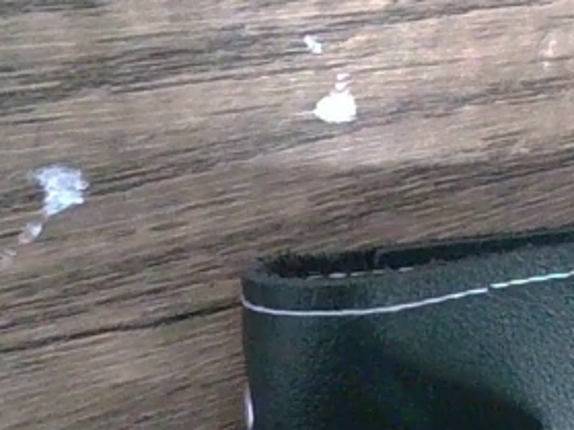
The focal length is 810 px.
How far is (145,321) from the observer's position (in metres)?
0.095

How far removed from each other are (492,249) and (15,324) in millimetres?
57

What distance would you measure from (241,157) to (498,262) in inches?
1.27

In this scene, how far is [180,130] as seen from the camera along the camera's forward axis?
9.4cm

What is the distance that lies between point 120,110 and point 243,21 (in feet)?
0.057

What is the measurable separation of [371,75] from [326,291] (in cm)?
3.0

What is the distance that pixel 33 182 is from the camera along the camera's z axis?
0.296 feet

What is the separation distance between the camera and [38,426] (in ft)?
0.305

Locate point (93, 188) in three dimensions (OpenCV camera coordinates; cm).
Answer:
(-2.1, -0.3, 9.2)

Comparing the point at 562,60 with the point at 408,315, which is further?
the point at 562,60

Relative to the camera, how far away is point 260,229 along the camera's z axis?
0.098 m

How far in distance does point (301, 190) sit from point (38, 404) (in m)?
0.038

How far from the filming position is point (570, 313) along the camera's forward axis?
8.9cm

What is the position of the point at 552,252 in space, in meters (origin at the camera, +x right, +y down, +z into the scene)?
(0.030, 0.004, 0.089)

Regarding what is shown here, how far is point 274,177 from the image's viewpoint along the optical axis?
0.097 metres

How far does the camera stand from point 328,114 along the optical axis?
3.87 inches

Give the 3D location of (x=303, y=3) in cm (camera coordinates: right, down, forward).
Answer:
(0.2, -2.5, 9.6)

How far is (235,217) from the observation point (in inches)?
3.80
